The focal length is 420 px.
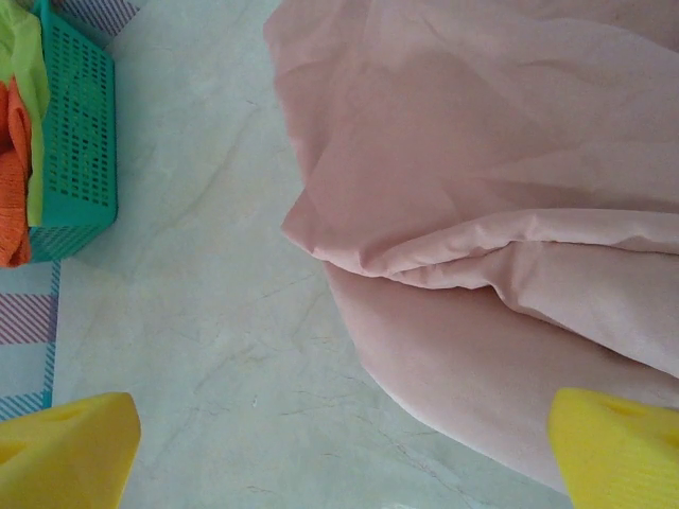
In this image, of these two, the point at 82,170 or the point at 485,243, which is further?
the point at 82,170

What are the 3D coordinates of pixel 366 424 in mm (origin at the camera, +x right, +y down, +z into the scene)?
(22, 116, 285)

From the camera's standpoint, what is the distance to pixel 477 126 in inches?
9.37

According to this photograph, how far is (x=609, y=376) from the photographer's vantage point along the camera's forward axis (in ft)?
0.51

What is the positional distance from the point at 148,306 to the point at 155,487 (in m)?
0.20

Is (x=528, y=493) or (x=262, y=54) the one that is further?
(x=262, y=54)

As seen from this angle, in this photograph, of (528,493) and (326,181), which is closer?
(528,493)

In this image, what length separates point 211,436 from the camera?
1.288 feet

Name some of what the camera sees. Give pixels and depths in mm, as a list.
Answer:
- basket [81, 138]: 549 mm

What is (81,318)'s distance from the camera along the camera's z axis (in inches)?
24.71

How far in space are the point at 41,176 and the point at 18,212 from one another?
1.87 inches

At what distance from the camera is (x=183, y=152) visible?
483 mm

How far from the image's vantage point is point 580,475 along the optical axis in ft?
0.27

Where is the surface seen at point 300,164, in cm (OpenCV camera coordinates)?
(-2.7, -7.4, 33.9)

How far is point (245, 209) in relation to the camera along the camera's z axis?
0.40 meters

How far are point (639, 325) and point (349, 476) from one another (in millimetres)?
221

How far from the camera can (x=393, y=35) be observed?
0.988 feet

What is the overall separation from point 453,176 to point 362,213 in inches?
2.55
